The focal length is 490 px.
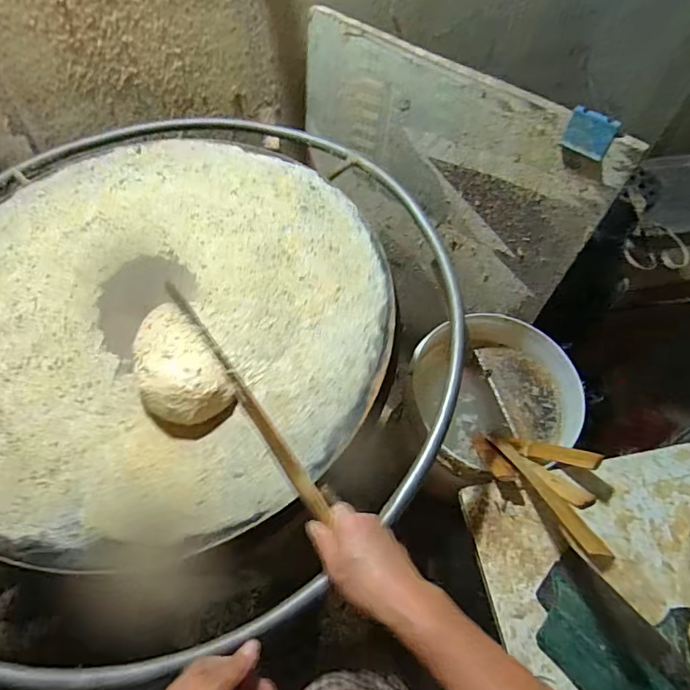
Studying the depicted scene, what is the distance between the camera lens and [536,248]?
0.887 meters

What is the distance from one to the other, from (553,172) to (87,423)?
769 mm

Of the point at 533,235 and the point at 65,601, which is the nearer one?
the point at 533,235

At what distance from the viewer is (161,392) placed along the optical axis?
53.3cm

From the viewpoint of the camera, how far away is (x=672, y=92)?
1.199 metres

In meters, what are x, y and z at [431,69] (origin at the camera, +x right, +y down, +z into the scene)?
(0.142, -0.450, 0.794)

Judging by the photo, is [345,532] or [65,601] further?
[65,601]

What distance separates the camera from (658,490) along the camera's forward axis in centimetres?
72.7

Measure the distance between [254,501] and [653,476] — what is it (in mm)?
610

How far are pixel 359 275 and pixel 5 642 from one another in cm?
130.7

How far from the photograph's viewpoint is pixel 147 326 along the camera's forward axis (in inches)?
22.95

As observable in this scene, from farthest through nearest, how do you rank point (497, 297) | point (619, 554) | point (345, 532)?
point (497, 297) → point (619, 554) → point (345, 532)

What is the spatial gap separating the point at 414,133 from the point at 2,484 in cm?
82.0

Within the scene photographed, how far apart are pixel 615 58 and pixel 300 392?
1152 millimetres

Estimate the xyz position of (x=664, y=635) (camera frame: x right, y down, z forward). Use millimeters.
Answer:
(411, 374, 624)

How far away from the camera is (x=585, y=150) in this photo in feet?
2.381

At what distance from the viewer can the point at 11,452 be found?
55.0 cm

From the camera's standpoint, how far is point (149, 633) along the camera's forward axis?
124.5cm

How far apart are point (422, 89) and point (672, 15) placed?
727 millimetres

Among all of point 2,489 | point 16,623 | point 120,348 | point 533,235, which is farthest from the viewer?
point 16,623

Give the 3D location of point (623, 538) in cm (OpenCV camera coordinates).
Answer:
(40.1, 27.8, 69.8)

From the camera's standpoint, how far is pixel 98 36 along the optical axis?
822 millimetres
